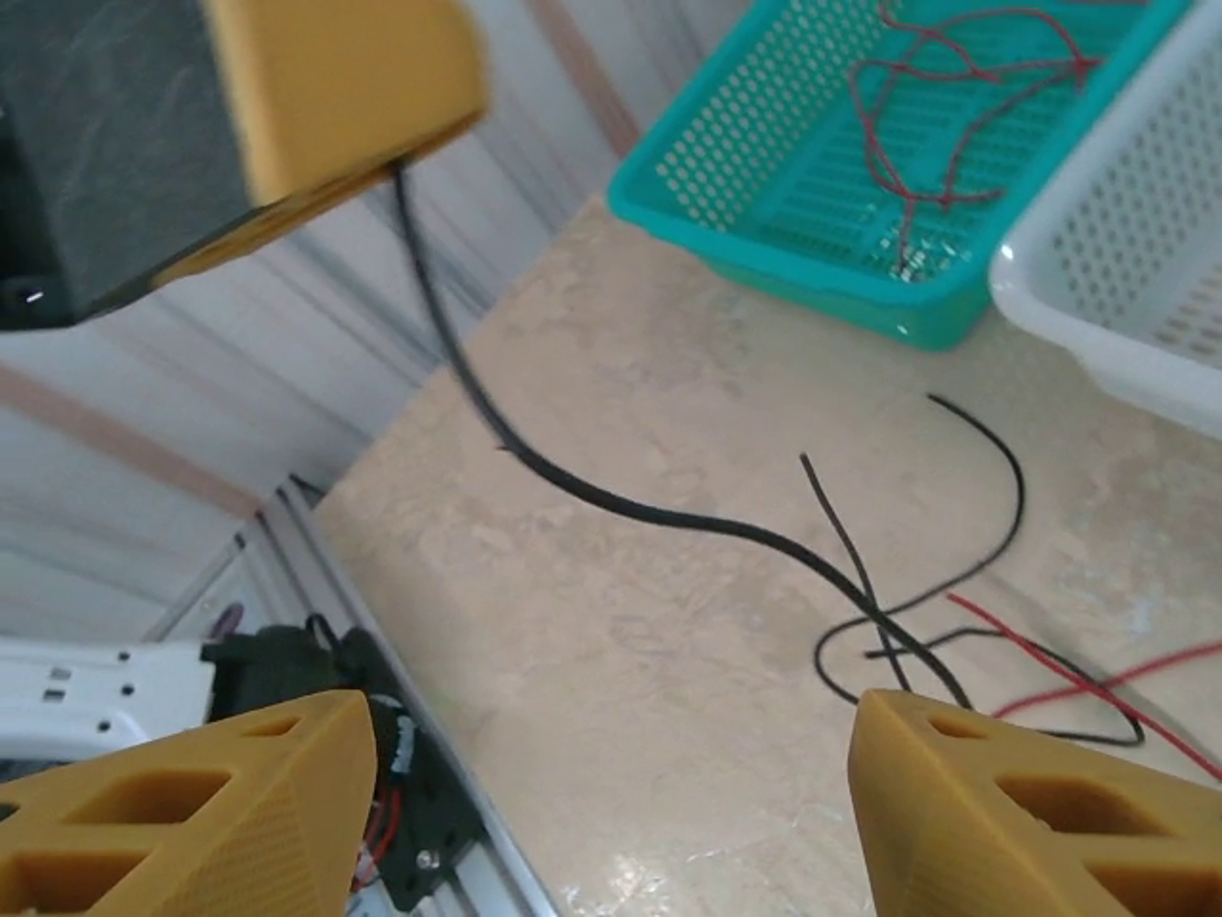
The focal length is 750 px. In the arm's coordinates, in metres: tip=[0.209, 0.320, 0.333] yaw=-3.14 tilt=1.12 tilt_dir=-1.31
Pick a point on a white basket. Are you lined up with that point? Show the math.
White basket: at (1110, 266)
Where the gripper would land if it went straight down: (953, 891)
Error right in the picture ~ 0.142 m
Error up in the picture ~ 0.262 m
Picture right, in the arm's axes = (cos(yaw), sin(yaw)) = (cos(-3.14), sin(-3.14)) = (-1.000, -0.002)
Picture up, in the arm's axes = (-sin(yaw), cos(yaw)) = (0.002, -1.000)
Move = error right * picture right + error up * picture up = 0.142 * (-1.000, -0.002) + 0.262 * (0.002, -1.000) = (-0.141, -0.262) m
New position = tip + move = (0.209, 0.320) + (-0.141, -0.262) = (0.068, 0.058) m
Length of the move = sqrt((-0.141)**2 + (-0.262)**2) = 0.298 m
Lined up (within 0.02 m)? 0.298 >= 0.02, so no
